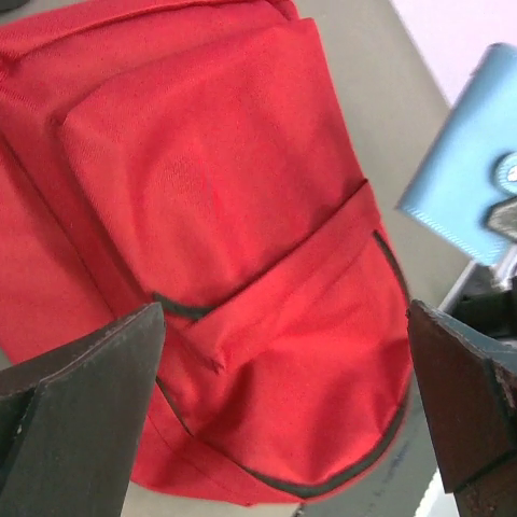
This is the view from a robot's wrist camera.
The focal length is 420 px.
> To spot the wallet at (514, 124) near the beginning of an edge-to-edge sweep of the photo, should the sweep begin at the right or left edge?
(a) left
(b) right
(b) right
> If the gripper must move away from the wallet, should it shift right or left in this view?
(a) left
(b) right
(a) left
